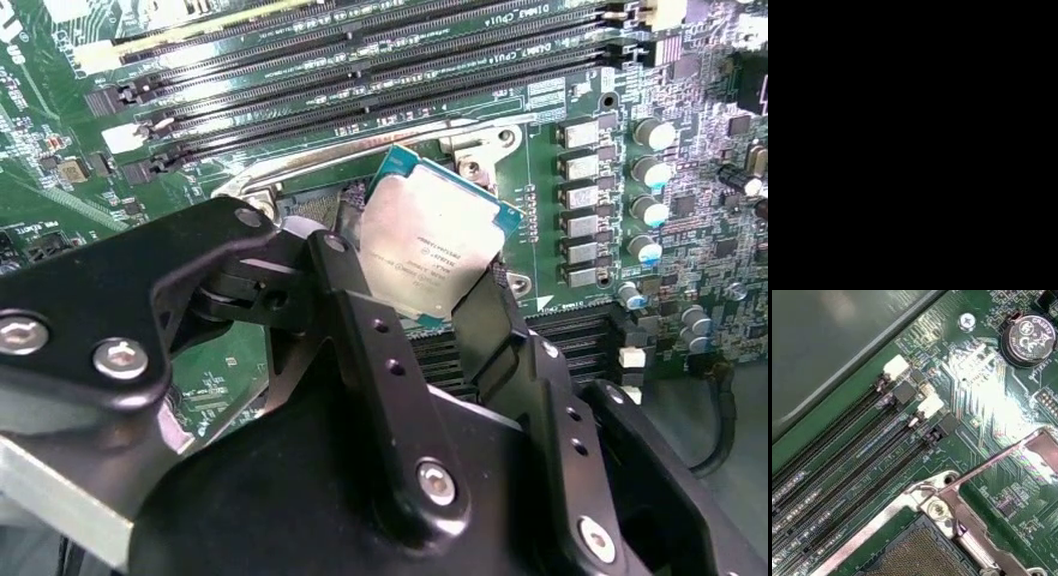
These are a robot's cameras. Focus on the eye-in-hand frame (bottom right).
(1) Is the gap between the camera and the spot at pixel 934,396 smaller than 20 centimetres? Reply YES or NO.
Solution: YES.
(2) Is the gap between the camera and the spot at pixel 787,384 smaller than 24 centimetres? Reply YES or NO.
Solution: YES.
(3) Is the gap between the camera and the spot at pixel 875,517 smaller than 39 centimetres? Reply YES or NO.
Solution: YES.
